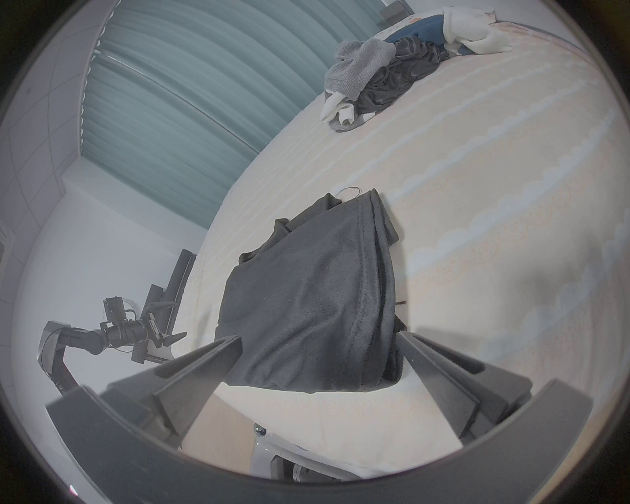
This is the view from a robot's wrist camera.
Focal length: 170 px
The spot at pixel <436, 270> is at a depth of 4.2 inches.
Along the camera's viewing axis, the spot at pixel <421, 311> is 4.0 inches out.
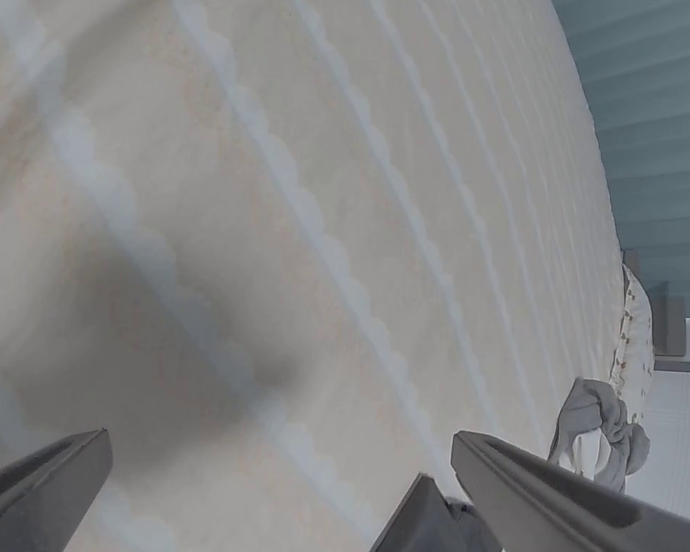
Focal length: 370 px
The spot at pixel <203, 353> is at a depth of 5.7 inches.
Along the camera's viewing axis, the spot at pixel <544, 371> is 18.6 inches out.
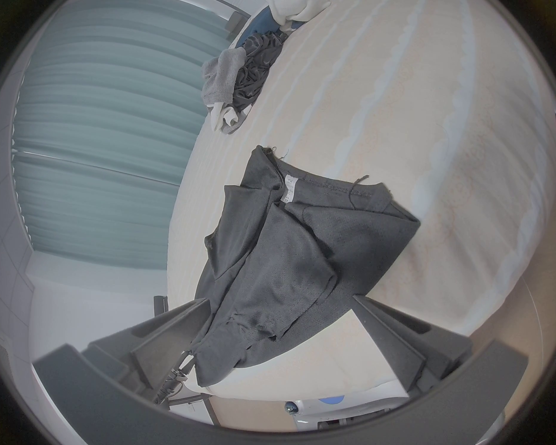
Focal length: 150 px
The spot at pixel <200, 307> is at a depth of 3.1 inches.
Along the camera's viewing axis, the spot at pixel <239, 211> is 8.7 inches out.
